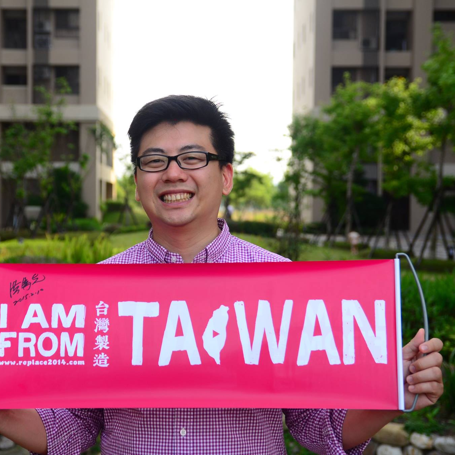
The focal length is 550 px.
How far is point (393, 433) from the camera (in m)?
4.340
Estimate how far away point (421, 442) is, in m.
4.246
